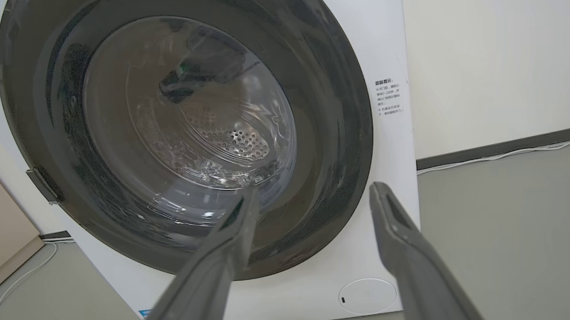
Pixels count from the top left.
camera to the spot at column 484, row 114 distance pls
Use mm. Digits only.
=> 697
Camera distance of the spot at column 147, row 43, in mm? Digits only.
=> 365
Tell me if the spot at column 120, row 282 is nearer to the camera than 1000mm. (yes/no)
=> yes
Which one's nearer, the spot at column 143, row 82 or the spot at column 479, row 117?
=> spot at column 143, row 82
